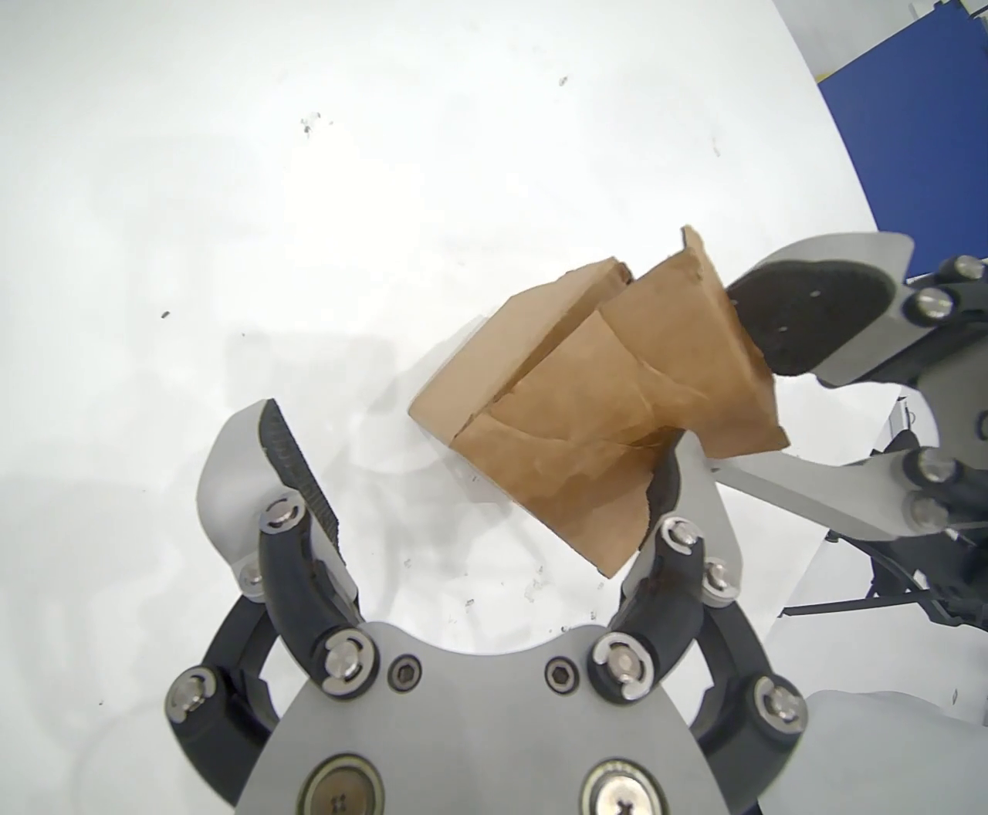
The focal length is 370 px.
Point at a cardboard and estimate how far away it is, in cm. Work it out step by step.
Location: (567, 397)
Edges: (497, 484), (733, 309)
Span in the image = √((733 - 497)² + (484 - 309)²) = 294 px
True span ≈ 8.8 cm
Distance from the camera = focal length × true span / span in the image = 370 × 8.8 / 294 = 11.1 cm
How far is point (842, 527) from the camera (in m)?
0.090
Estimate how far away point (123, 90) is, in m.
0.140
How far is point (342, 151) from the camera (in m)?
0.178
